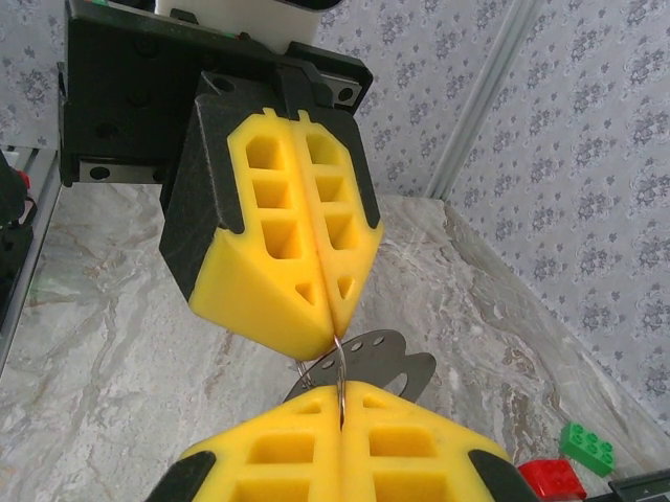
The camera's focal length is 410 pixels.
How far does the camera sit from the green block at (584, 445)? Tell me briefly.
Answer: 44 centimeters, roughly.
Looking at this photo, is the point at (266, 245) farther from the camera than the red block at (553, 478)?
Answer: No.
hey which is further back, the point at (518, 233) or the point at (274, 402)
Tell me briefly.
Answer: The point at (518, 233) is further away.
